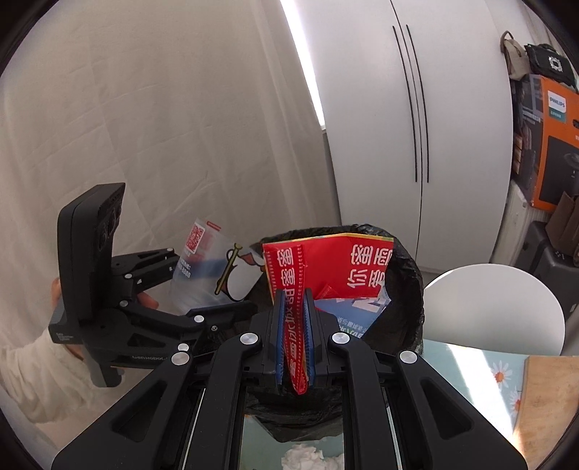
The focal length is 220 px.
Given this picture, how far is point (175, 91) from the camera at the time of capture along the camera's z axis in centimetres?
43.8

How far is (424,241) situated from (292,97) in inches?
41.06

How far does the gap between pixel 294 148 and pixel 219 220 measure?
18.42 inches

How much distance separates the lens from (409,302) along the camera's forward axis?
18.6 centimetres

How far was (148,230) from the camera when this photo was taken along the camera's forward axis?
468 mm

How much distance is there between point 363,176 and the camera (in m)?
1.128

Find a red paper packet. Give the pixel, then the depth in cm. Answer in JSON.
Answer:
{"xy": [337, 267], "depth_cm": 13.5}

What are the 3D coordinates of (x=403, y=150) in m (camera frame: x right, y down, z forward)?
(0.557, -0.436, 0.917)

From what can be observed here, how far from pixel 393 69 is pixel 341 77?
0.263 meters

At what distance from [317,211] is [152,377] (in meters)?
1.102

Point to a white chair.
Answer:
[495,307]

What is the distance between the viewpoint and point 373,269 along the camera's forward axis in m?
0.135

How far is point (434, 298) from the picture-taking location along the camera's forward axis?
33.2cm

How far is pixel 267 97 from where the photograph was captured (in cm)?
70.1

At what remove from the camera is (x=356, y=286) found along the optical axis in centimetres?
13.8

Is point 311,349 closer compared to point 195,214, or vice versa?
point 311,349

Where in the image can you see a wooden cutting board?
(546, 405)

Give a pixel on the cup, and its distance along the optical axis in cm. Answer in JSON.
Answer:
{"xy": [213, 274], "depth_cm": 15.1}

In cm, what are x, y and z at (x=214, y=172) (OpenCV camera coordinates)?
(-21.6, -19.7, 60.3)

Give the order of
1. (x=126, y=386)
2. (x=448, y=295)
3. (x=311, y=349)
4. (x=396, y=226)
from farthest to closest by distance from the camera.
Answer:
1. (x=396, y=226)
2. (x=126, y=386)
3. (x=448, y=295)
4. (x=311, y=349)

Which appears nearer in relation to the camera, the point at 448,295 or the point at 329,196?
the point at 448,295
